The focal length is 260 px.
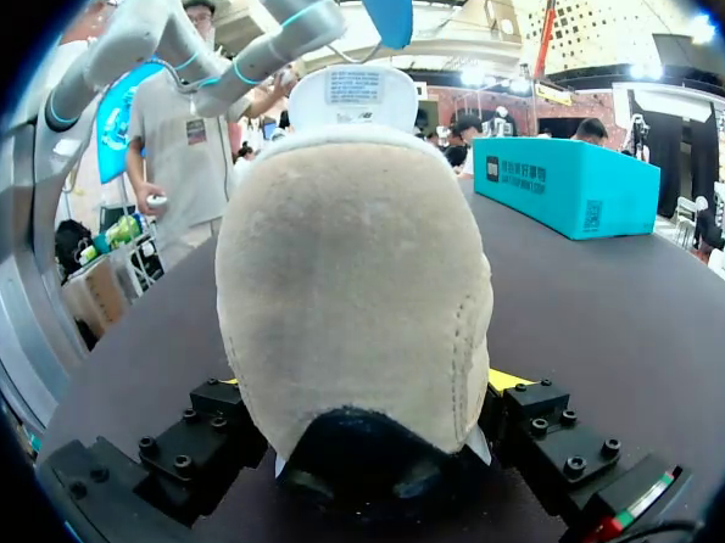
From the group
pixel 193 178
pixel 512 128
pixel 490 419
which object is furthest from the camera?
pixel 512 128

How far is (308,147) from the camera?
50 millimetres

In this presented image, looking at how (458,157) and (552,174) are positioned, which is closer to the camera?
(552,174)

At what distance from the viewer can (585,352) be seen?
0.115 meters

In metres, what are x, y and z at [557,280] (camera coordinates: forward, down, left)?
(0.193, 0.008, -0.185)

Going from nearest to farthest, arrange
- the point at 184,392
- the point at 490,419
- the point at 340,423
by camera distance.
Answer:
the point at 340,423 → the point at 490,419 → the point at 184,392

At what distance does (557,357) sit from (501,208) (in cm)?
37.5

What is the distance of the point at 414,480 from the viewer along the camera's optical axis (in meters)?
0.045

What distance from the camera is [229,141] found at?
86.7cm

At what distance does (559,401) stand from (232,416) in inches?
4.12

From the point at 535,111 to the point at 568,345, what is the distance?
6.478 m

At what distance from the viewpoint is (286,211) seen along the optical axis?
0.049 metres

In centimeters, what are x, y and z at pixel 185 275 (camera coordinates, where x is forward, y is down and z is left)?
(32.8, 0.5, 27.3)

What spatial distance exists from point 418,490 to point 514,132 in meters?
5.458

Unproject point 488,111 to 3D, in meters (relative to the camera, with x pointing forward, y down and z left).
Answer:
(4.583, -3.761, -2.829)

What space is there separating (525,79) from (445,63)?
196.1 cm

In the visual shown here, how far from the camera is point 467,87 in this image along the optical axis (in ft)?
14.835

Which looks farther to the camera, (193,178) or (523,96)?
(523,96)

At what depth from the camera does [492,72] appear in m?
4.044

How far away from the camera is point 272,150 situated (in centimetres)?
5.2

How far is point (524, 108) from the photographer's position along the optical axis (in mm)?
4085

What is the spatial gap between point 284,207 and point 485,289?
0.161 feet

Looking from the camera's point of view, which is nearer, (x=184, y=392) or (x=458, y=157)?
(x=184, y=392)
